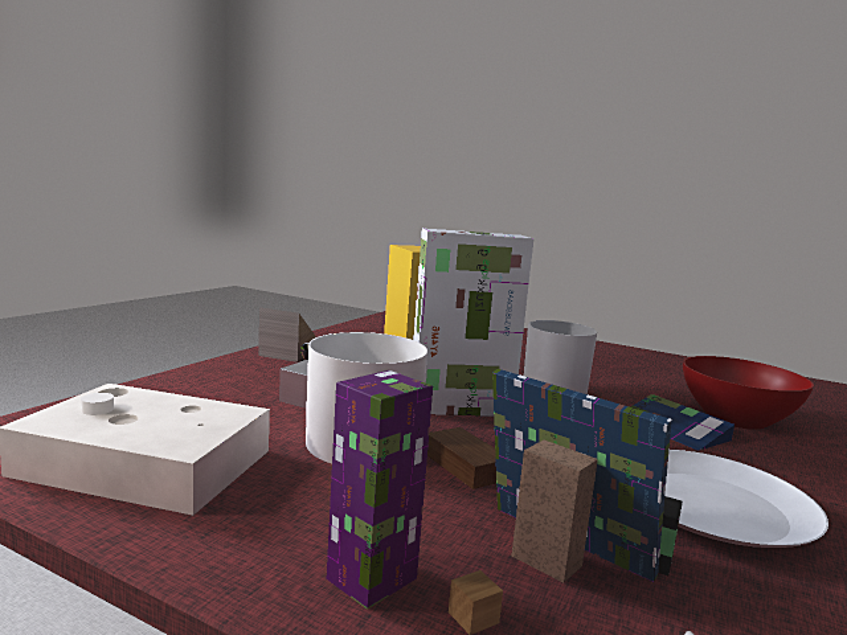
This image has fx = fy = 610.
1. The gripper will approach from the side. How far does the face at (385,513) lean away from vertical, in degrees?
0
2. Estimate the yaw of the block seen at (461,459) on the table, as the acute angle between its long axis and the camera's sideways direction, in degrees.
57
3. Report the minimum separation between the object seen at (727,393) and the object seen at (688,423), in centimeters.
2.5
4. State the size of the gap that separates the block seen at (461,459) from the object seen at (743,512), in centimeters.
11.1
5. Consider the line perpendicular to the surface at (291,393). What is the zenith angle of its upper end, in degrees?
90
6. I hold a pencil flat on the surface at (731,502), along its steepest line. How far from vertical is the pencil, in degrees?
90
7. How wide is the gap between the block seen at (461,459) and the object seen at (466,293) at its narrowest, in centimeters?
10.5
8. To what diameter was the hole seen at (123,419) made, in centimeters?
2.8
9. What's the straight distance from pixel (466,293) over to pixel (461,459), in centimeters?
24.4
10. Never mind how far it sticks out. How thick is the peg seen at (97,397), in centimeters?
3.1
